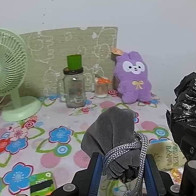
Measure the width of the purple plush rabbit seen at (134,77) from the image. Use a full sentence.
Answer: The real-world width of the purple plush rabbit seen at (134,77) is close to 116 mm.
The grey drawstring pouch seen at (113,131) vs the purple plush rabbit seen at (134,77), which is nearer the lens? Use a full sentence.
Answer: Between the grey drawstring pouch seen at (113,131) and the purple plush rabbit seen at (134,77), the one closer to the camera is the grey drawstring pouch.
I'd like to know the distance between the green card seen at (41,186) and the green lid seen at (74,62). Use a full sentence.
Answer: The straight-line distance between the green card seen at (41,186) and the green lid seen at (74,62) is 391 mm.
Could you tell me how far apart the small jar seen at (102,87) and the flowered cloth seen at (22,142) really are? Use a full sentence.
Answer: Between the small jar seen at (102,87) and the flowered cloth seen at (22,142), the distance is 364 mm.
